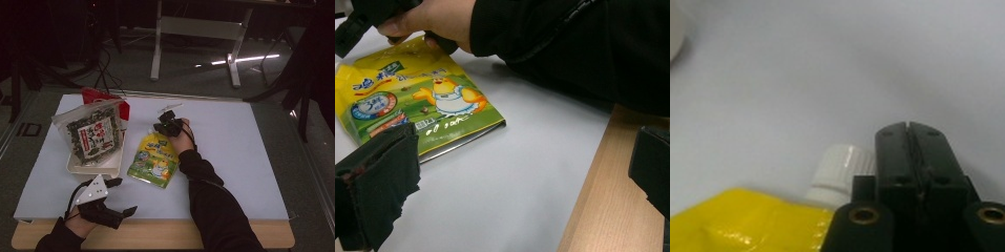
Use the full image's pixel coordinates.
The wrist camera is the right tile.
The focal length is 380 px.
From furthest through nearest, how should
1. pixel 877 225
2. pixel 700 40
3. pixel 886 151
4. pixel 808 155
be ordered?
pixel 700 40, pixel 808 155, pixel 886 151, pixel 877 225

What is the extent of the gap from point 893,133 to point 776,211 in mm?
45

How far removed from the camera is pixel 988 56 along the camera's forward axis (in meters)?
0.152

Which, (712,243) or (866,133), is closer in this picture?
(712,243)

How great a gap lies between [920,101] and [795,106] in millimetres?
49

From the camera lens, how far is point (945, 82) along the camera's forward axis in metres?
0.148

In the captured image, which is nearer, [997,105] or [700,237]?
[700,237]

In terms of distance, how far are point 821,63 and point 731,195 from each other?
0.219 ft

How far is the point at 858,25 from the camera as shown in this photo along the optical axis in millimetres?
170

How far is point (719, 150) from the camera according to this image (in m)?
0.145

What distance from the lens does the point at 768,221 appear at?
0.115 metres

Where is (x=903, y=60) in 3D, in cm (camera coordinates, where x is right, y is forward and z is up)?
(2.8, 15.6, 2.7)

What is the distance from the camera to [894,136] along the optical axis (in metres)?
0.096

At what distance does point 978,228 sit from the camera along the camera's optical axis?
6.6cm

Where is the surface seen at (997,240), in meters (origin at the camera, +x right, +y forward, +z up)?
(0.028, 0.062, -0.020)

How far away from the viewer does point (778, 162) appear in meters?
0.139

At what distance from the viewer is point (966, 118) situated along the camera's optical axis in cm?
13.8

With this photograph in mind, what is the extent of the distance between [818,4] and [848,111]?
0.063m

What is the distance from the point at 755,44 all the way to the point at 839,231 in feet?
0.406

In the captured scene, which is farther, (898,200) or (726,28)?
(726,28)

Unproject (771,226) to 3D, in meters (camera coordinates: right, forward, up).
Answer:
(-0.019, 0.114, -0.030)

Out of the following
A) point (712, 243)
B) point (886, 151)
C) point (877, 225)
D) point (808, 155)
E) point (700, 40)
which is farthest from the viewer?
point (700, 40)

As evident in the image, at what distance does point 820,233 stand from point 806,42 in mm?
100
